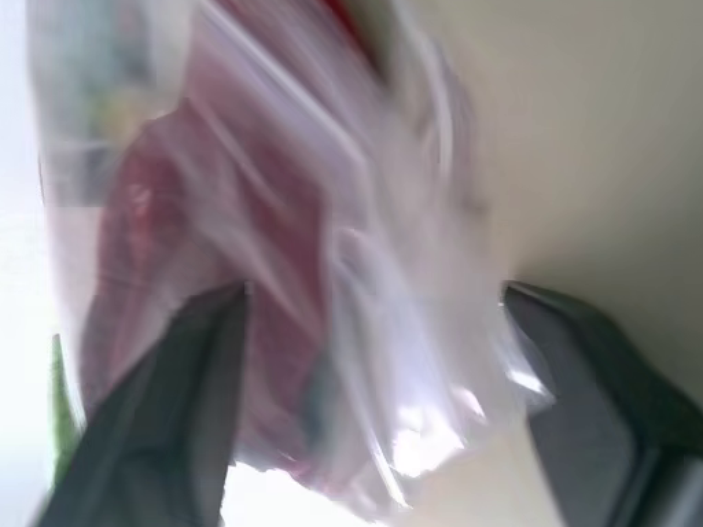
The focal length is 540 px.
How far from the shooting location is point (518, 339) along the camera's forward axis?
0.316 ft

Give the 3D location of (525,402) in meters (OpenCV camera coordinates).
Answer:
(0.031, 0.025, 0.097)

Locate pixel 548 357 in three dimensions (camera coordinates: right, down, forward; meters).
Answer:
(0.032, 0.015, 0.088)

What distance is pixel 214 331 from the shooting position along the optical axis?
0.076 metres

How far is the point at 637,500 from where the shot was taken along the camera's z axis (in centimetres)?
7.2

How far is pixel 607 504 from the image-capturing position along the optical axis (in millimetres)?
75

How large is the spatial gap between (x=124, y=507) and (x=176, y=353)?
0.021 meters

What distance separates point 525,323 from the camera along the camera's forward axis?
3.70 inches

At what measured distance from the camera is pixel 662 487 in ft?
0.233

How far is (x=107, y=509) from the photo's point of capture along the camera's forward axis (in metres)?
0.066

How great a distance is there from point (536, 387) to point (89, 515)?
69 millimetres

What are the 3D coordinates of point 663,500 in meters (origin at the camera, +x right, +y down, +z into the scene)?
(0.041, 0.031, 0.071)

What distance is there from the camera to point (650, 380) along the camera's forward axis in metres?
0.074

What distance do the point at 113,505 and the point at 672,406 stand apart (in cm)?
7.3

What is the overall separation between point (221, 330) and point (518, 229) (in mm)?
57

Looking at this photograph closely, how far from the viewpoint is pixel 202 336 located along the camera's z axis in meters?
0.075
